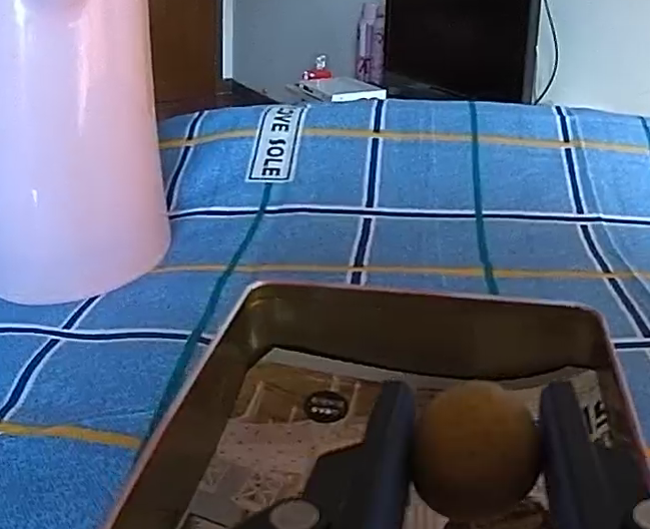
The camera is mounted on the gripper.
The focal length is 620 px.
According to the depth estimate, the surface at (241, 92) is 430.2 cm from the camera.
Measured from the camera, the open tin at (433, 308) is 25.1 cm away.
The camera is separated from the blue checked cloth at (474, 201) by 43.4 cm.
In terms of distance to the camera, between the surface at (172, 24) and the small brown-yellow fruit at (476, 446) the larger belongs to the surface at (172, 24).
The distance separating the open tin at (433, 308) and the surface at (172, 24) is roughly 440.9 cm.
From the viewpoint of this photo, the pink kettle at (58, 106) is 30.6 cm away.
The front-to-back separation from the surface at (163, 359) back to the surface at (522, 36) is 128.8 cm.
